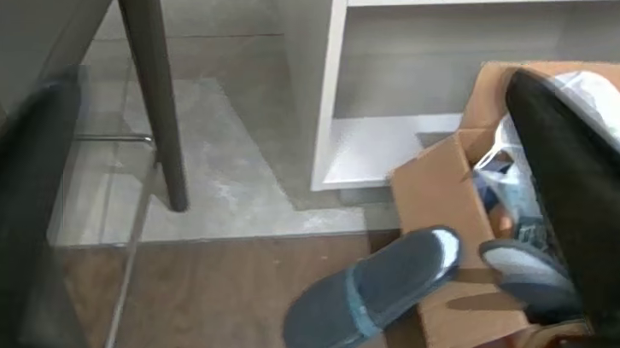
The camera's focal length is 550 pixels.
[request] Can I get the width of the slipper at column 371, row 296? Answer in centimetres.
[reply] Approx. 8.9 centimetres
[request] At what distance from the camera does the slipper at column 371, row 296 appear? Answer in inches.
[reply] Approx. 27.1 inches
